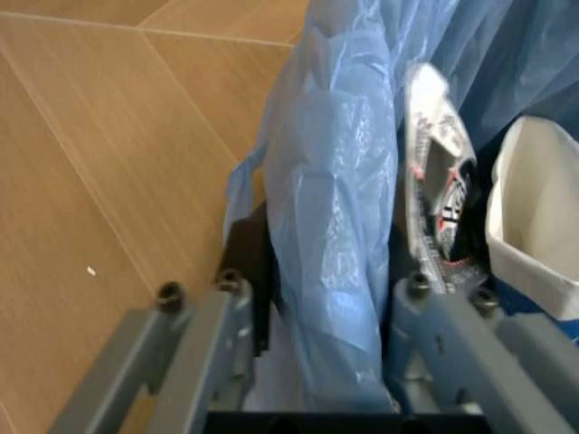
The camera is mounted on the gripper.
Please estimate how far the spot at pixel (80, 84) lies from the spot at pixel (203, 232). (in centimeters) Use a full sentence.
Measured in 3D, the distance from the spot at pixel (80, 84) to the spot at pixel (203, 232) is 21.5 cm.
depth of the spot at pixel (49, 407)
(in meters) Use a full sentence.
The z-distance from the camera to the spot at pixel (49, 407) is 0.258 m.
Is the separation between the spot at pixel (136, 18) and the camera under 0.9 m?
Yes.
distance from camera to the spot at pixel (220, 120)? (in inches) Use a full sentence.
The camera sees the spot at pixel (220, 120) at a depth of 14.3 in.
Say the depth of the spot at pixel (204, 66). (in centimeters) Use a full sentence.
From where the picture was taken, the spot at pixel (204, 66) is about 38.3 cm away.
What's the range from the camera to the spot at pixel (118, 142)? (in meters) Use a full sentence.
The spot at pixel (118, 142) sits 0.340 m from the camera.
